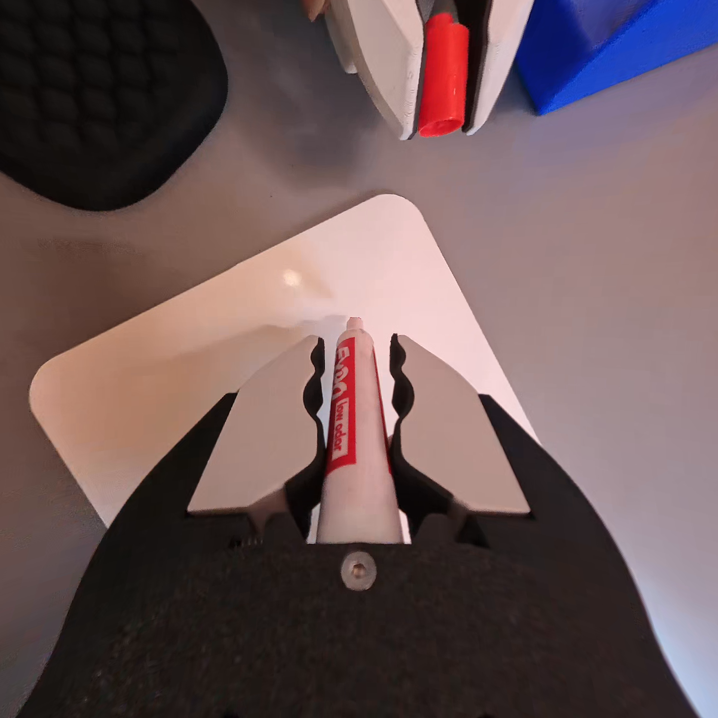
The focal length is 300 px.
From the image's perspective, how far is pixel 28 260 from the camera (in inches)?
6.01

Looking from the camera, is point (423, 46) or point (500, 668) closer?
point (500, 668)

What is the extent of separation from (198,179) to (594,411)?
0.276m

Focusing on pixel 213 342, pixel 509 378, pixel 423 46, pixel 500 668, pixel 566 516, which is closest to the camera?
pixel 500 668

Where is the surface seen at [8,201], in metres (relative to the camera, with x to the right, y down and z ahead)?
(-0.177, -0.079, 0.152)

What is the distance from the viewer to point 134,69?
145 mm

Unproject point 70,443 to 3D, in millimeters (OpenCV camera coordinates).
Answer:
(-147, 43, 154)

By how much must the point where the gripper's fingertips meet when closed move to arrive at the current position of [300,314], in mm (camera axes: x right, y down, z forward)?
(-33, -17, 26)

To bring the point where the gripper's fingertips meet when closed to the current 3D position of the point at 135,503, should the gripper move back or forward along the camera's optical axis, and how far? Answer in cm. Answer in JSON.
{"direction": "back", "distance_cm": 8.1}

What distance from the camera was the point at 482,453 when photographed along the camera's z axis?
0.244ft

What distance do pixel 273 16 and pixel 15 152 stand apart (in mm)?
151

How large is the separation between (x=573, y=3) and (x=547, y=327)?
0.509 ft

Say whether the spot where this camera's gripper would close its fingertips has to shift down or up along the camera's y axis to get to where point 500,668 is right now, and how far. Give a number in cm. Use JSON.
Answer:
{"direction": "down", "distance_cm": 4.9}

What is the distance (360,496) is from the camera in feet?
0.210

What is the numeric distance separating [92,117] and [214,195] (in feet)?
0.187

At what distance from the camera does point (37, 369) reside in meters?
0.153

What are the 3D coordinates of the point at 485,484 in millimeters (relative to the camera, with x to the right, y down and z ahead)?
(28, 28, 67)

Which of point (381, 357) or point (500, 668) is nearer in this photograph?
point (500, 668)

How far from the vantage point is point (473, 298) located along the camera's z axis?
0.185 metres

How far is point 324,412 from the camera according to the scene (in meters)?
0.171

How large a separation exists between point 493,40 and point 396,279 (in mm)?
101

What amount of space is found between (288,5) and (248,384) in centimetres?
22.3

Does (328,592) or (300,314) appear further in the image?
(300,314)

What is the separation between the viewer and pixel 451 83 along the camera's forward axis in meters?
0.095

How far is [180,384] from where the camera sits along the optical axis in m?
0.161

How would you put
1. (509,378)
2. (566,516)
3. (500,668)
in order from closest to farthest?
(500,668) < (566,516) < (509,378)

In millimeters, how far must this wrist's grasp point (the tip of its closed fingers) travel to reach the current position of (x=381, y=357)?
35
